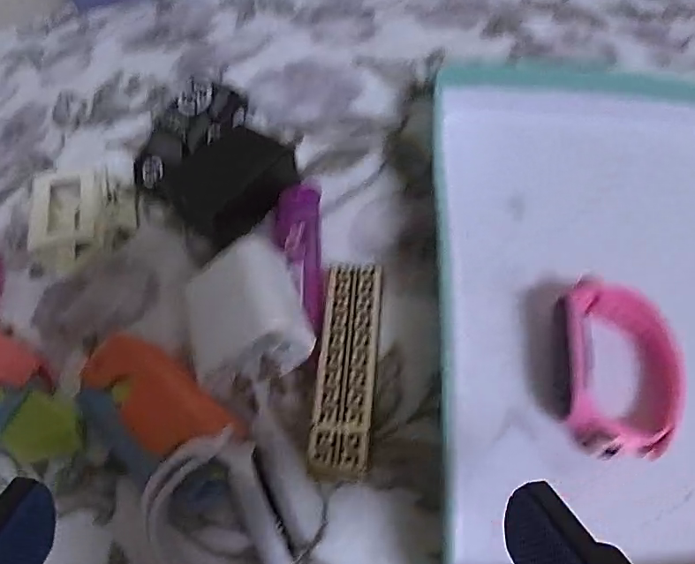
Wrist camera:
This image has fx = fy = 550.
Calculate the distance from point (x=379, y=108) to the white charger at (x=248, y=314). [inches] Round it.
I'd say 6 in.
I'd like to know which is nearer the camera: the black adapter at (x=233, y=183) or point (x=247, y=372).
Point (x=247, y=372), it seems.
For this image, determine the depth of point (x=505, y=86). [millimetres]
Maybe 248 mm.
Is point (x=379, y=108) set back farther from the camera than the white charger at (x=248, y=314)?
Yes.
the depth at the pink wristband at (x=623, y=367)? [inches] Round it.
7 in from the camera.
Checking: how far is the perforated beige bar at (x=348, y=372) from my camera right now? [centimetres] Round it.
Approximately 19 cm.
